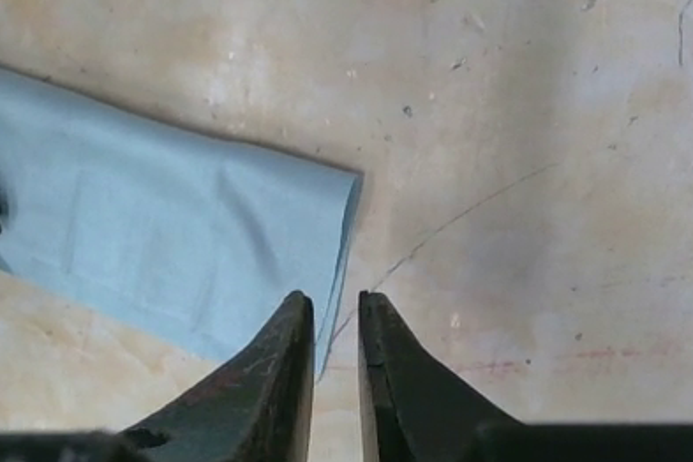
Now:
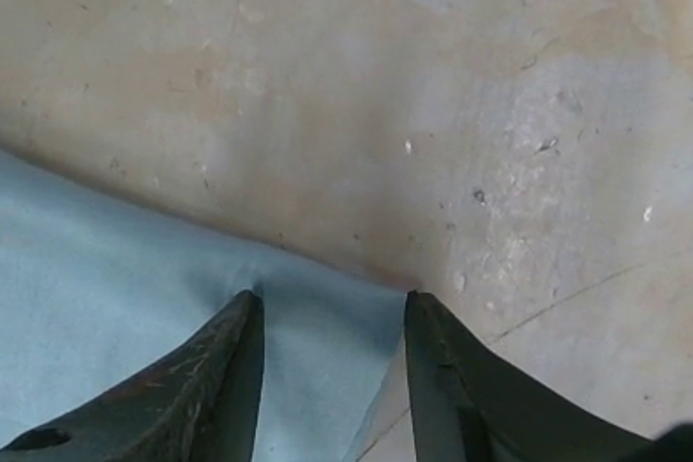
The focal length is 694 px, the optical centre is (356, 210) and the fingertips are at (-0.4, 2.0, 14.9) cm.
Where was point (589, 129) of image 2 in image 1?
[493, 47]
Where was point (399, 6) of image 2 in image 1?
out of view
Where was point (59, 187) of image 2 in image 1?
[122, 120]
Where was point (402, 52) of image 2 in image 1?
[338, 0]
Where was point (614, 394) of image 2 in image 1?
[543, 285]
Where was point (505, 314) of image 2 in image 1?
[438, 211]
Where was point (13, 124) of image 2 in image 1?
[96, 80]
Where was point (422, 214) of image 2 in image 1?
[365, 128]
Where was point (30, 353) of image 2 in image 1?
[112, 237]
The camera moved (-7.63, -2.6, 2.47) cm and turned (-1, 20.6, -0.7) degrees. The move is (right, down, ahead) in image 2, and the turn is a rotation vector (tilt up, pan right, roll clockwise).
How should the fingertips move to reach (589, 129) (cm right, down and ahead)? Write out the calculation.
Same point in image 1: (493, 47)
Lens distortion: small
Without the rotation = (493, 47) rotated by (1, -20.6, 0.7) degrees = (243, 35)
Disparity in x = 243 - 589 = -346 px
Pixels from centre = 243 - 356 = -113 px
Depth = (focal length · move right - pixels from centre · move ahead) / disparity = (694 · (-7.63) - (-113) · 2.47) / (-346) = (-5295.22 - (-279.11)) / (-346) = -5016.11 / (-346) = 14.5 cm
Right of the camera = (x - centre x) · depth / focal length = (589 - 356) · 14.5 / 694 = 4.9 cm
Down from the camera = (y - centre y) · depth / focal length = (129 - 210) · 14.5 / 694 = -1.7 cm
From the fingertips = (right, down, depth) - fingertips = (4.9, -1.7, 14.5) - (-0.4, 2.0, 14.9) = (5.3, -3.7, -0.4) cm
Between the fingers? no
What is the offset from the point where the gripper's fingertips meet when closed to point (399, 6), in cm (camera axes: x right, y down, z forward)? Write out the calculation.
Same point in image 1: out of view, so can't triangulate
Estimated depth ≈ 13.9 cm
Right of the camera = (x - centre x) · depth / focal length = (399 - 356) · 13.9 / 694 = 0.9 cm
Down from the camera = (y - centre y) · depth / focal length = (6 - 210) · 13.9 / 694 = -4.1 cm
From the fingertips = (right, down, depth) - fingertips = (0.9, -4.1, 13.9) - (-0.4, 2.0, 14.9) = (1.3, -6.1, -1.0) cm
Between the fingers? no
